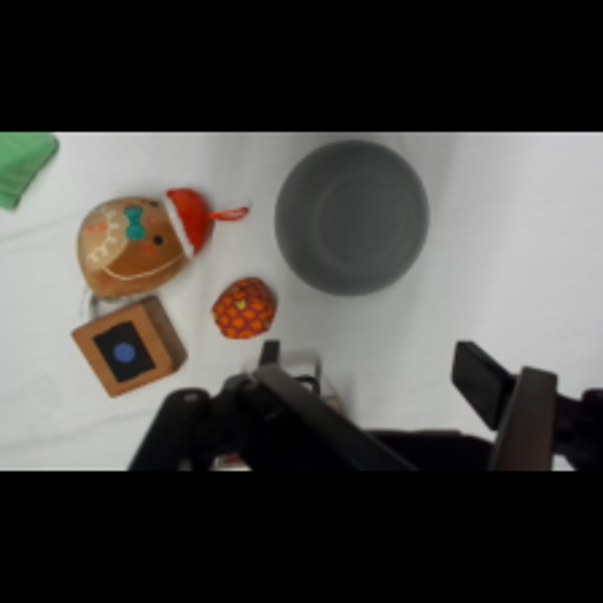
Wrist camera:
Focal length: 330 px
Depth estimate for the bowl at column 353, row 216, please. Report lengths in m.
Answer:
Roughly 0.320 m from the viewpoint.
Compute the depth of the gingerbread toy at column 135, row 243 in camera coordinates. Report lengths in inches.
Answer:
11.8 in, roughly.
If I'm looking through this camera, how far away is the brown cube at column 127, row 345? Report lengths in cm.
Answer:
Estimated at 36.2 cm.
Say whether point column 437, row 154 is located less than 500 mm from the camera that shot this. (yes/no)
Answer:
yes
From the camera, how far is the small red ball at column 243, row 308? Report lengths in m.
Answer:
0.344 m.
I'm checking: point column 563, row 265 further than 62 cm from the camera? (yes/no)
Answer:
no
